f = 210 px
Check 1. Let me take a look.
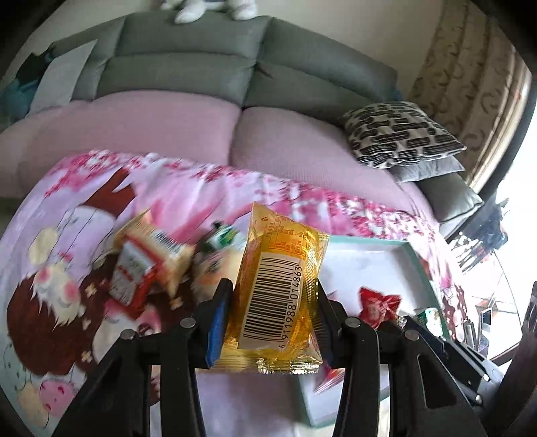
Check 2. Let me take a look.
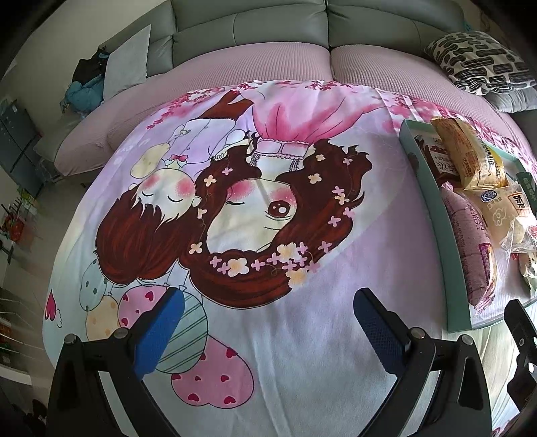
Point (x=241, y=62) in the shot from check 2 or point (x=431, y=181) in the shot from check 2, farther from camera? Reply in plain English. Probably point (x=241, y=62) in the shot from check 2.
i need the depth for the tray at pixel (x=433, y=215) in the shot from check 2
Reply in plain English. 5.7 inches, roughly.
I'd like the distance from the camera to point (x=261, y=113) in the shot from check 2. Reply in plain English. The depth is 9.8 inches.
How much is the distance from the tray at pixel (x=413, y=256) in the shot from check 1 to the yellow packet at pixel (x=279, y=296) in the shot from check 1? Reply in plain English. I get 14.3 inches.
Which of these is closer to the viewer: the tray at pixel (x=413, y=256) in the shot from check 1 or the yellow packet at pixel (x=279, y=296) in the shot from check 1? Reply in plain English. The yellow packet sits closer.
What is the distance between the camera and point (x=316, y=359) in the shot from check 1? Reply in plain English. Somewhere near 4.1 inches.
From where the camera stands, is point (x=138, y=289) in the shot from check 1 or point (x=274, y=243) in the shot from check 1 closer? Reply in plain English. Point (x=274, y=243) in the shot from check 1 is in front.
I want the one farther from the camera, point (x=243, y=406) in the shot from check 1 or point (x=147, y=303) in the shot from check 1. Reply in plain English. Point (x=147, y=303) in the shot from check 1 is the more distant one.
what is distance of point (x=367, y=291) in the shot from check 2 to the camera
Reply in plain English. That's 3.9 inches.
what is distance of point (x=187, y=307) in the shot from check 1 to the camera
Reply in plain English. Around 7.7 inches.
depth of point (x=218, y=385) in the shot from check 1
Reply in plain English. It's about 6.0 inches away.
